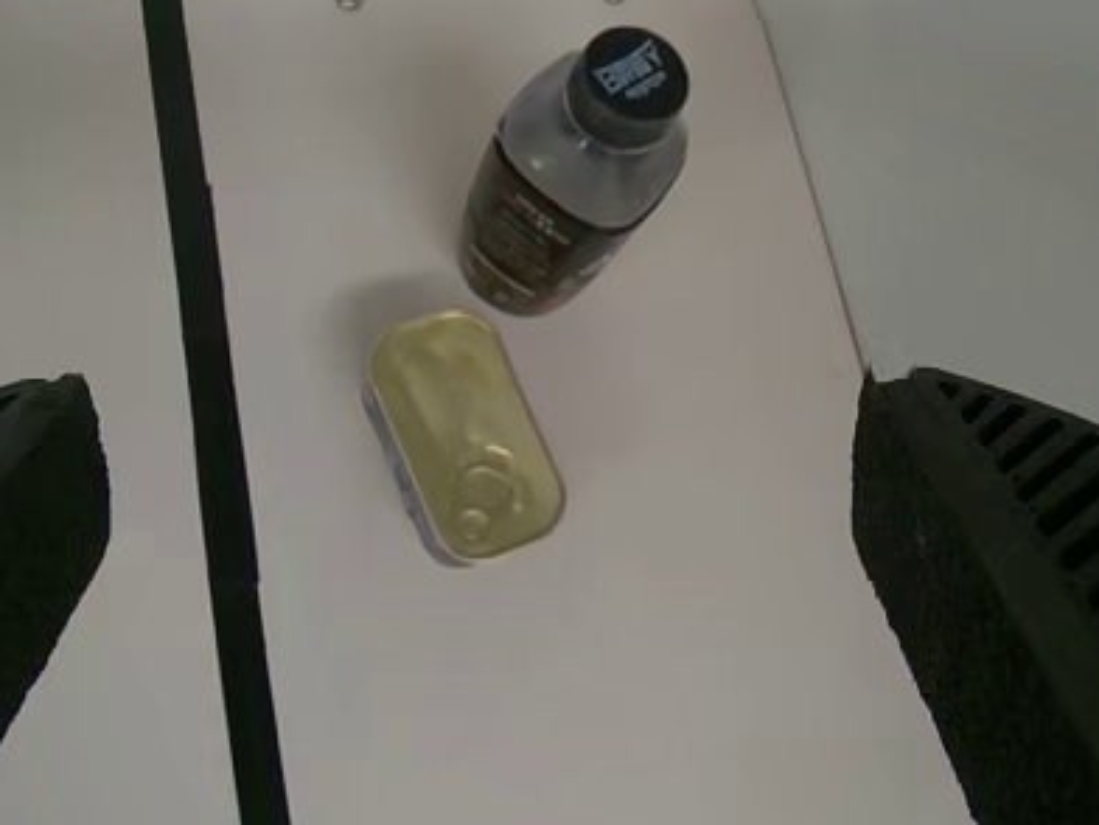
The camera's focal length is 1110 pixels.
Which side of the can @ <449, 411> is the midpoint between the can @ <449, 411> and the round black cap @ <629, 68>, left or right?
Answer: right
In a horizontally flipped copy of this photo, which side of the can @ <449, 411> would the round black cap @ <629, 68> be on: left or right?
Answer: left
If you rescaled a life-size picture of the round black cap @ <629, 68> to the real size of the dark bottle-like container @ <587, 152>, would it get bigger?
Answer: yes
